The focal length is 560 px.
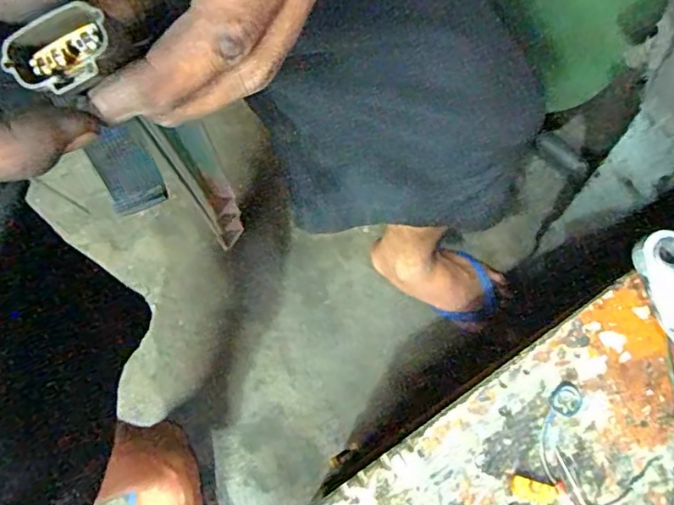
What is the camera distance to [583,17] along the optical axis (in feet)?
2.291

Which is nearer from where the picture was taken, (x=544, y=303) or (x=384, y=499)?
(x=384, y=499)

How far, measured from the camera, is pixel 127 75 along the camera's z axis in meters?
0.170

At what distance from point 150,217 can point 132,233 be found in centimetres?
3.7

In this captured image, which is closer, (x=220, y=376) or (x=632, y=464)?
(x=632, y=464)

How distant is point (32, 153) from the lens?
156mm

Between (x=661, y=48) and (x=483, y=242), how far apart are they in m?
0.504

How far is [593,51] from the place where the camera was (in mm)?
685

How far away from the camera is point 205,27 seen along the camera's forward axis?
0.166m

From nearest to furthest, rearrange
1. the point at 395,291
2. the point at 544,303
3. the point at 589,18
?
the point at 589,18, the point at 544,303, the point at 395,291

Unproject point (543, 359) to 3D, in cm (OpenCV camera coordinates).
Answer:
(12.6, 6.5, 33.3)

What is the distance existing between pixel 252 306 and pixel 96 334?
34.8 centimetres

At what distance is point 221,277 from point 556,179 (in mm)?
591

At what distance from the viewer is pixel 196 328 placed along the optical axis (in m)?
0.861

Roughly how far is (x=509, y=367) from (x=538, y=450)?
4.9cm

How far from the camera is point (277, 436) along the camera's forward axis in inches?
31.44

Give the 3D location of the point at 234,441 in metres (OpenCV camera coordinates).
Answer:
(-0.142, 0.265, 0.792)

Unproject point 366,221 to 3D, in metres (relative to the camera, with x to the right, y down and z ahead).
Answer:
(0.030, -0.031, 0.560)

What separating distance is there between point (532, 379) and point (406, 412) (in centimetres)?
50.8

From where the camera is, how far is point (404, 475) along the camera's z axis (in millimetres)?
309

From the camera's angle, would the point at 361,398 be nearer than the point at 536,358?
No

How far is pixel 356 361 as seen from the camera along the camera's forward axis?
2.768ft

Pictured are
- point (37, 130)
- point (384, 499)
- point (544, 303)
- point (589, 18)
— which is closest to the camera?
point (37, 130)
